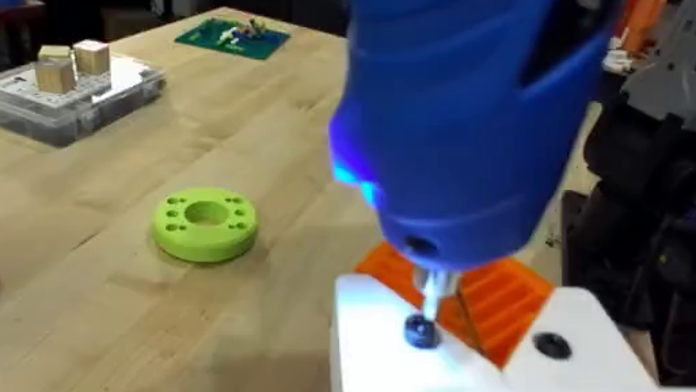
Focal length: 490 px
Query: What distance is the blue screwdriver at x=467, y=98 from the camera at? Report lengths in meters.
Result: 0.095m
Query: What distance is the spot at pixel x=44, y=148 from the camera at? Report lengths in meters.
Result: 0.492m
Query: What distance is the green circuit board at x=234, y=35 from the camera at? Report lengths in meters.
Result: 0.879m
